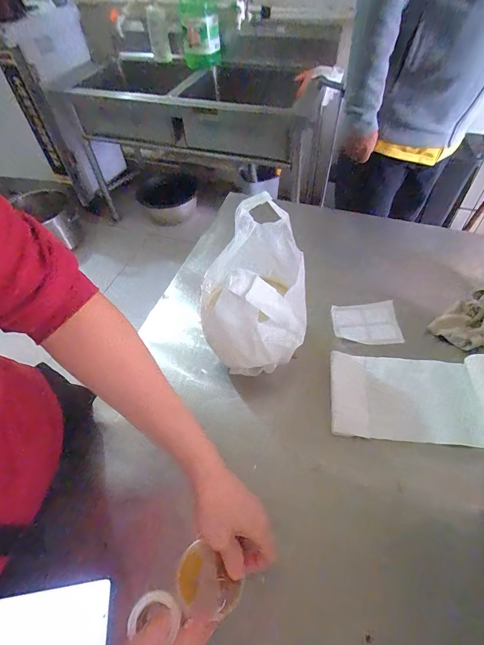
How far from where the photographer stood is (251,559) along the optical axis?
1.258 ft

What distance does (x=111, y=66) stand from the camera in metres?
1.562

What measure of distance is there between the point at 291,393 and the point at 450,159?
1214 mm

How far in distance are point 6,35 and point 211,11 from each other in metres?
0.797

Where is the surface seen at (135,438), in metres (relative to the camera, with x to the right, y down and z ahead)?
(-0.167, 0.182, 0.544)

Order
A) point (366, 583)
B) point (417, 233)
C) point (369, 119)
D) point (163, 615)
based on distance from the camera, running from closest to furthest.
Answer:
point (163, 615), point (366, 583), point (417, 233), point (369, 119)

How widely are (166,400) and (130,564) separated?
0.814ft

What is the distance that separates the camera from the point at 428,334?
639 mm

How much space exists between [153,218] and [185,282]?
1.450 m

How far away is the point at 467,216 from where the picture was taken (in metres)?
1.760

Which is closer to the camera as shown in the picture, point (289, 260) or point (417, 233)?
point (289, 260)

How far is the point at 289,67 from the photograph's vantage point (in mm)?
1476

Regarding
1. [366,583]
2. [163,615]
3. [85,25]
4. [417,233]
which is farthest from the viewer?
[85,25]

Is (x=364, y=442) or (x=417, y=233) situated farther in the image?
(x=417, y=233)

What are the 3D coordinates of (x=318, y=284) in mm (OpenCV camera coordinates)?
(218, -109, 984)

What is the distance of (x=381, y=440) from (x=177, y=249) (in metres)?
1.713

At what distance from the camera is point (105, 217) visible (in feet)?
6.623

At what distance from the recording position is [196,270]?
2.436 feet

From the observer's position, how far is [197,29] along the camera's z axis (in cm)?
134.3

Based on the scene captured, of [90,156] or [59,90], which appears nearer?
[59,90]

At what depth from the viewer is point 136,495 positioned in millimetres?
497

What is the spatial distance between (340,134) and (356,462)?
1018mm

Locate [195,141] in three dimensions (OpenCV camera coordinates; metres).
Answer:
(-0.193, -0.756, 1.452)
